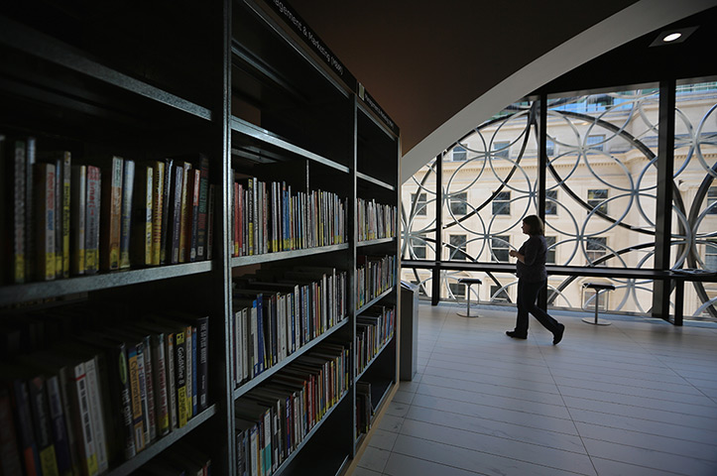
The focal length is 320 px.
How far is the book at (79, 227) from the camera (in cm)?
71.0
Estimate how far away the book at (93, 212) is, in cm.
73.7
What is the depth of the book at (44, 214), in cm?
65.4
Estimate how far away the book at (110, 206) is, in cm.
77.6
